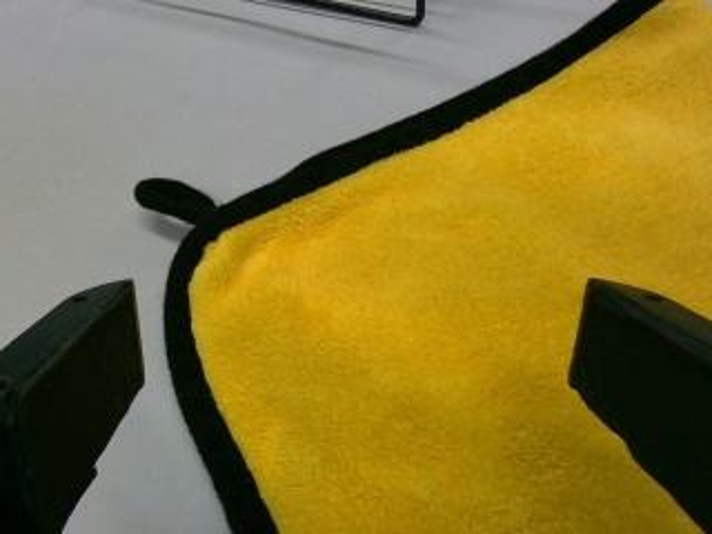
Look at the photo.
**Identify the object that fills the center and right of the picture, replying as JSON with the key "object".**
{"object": "towel"}

**Pixel (190, 263) is how far from the camera? Round it.**
16 centimeters.

**Check whether the distance from the camera to the cloth at pixel (510, 334) is below 7 centimeters.**
No.

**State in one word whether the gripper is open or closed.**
Open

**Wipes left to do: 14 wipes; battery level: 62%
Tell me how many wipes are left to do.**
There are 14 wipes left to do.

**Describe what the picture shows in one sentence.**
A fuzzy yellow cloth with black edging and a small black loop at its corner lies on a pale surface between two dark gripper fingers, with part of a thin black frame at the top.

